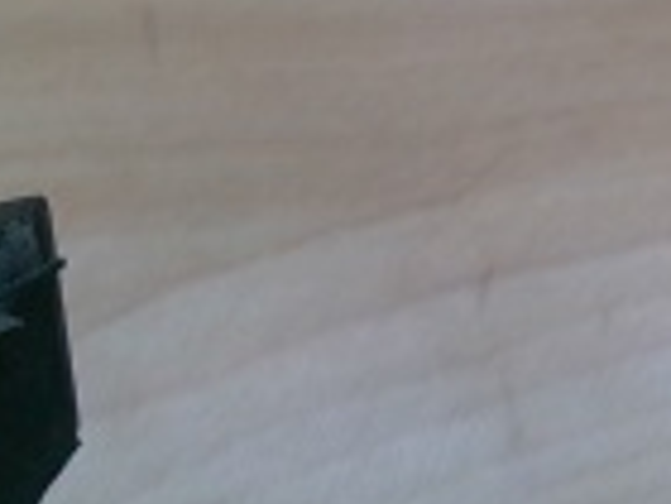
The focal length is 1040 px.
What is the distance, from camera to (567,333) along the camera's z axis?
0.463 ft

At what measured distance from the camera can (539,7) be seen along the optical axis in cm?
16.6

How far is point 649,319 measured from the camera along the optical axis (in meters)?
0.142

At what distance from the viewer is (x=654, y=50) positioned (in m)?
0.162

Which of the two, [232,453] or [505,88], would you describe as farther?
[505,88]

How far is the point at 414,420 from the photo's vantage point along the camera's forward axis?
0.448ft

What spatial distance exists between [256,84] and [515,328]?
2.15 inches

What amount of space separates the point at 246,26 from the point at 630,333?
0.076 m

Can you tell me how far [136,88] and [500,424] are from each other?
7.4cm

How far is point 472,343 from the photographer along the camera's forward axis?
0.141 meters

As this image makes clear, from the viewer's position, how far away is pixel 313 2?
16.7 centimetres

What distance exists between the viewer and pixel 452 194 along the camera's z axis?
0.496ft

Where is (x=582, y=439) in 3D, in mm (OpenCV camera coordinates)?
(33, 25, 135)

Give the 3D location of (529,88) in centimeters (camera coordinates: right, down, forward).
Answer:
(3.1, -2.5, 15.9)

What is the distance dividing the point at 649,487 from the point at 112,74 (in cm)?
9.8

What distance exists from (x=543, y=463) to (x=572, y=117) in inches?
2.13

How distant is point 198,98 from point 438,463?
66mm

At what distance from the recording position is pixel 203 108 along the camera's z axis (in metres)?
0.159

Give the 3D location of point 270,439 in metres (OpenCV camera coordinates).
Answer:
(-0.008, 0.024, 0.136)

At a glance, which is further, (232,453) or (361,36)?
(361,36)
